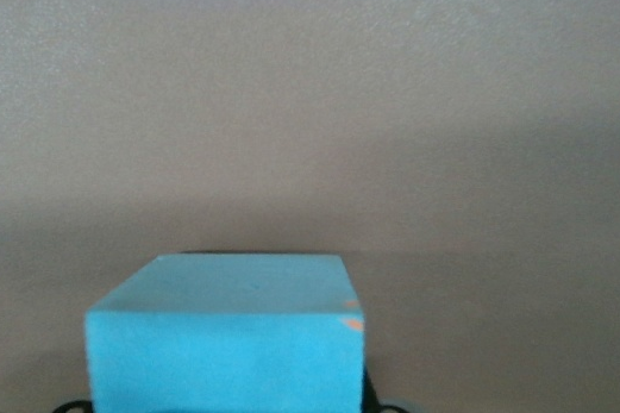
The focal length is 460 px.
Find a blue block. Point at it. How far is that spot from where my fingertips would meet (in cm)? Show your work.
Where the fingertips would meet: pixel (246, 383), depth ≈ 16.4 cm
Blue block: pixel (227, 357), depth ≈ 9.5 cm
Ahead = object depth − fingertip depth = 9.5 − 16.4 = -6.9 cm
Right of the fingertips ≈ 0.1 cm
Down from the fingertips ≈ -3.2 cm
Total distance = √(ahead² + right² + down²) = √((-6.9)² + 0.1² + (-3.2)²) = 7.6 cm
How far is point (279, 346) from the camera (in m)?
0.094
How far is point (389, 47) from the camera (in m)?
0.147
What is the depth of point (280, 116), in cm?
15.3
